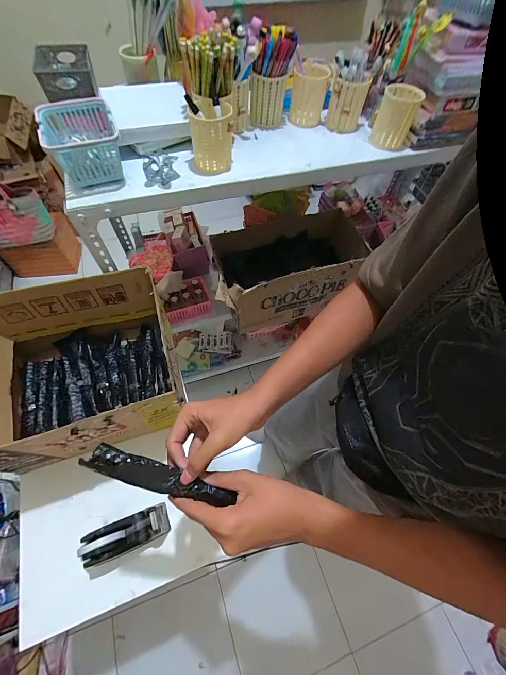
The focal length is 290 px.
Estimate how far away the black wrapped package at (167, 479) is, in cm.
34.4
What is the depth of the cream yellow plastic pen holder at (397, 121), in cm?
68.7
